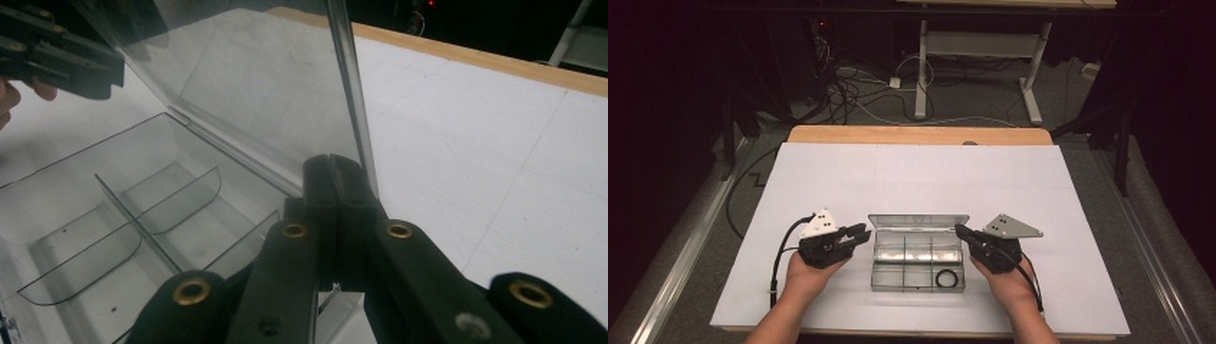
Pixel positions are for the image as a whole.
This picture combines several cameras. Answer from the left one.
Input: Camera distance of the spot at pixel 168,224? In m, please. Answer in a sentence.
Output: The distance between the lens and the spot at pixel 168,224 is 0.205m.
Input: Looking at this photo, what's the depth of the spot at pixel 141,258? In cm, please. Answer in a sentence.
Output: The spot at pixel 141,258 lies at roughly 18.6cm from the camera.
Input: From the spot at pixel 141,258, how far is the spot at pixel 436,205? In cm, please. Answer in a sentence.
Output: Measured point to point, the spot at pixel 141,258 and the spot at pixel 436,205 are 18.9cm apart.
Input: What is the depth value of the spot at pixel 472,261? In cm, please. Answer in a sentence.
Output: The z-distance from the camera to the spot at pixel 472,261 is 17.5cm.
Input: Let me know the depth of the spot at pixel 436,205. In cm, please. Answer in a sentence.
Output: Along the camera's viewing axis, the spot at pixel 436,205 is 20.6cm out.
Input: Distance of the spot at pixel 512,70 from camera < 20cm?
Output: No
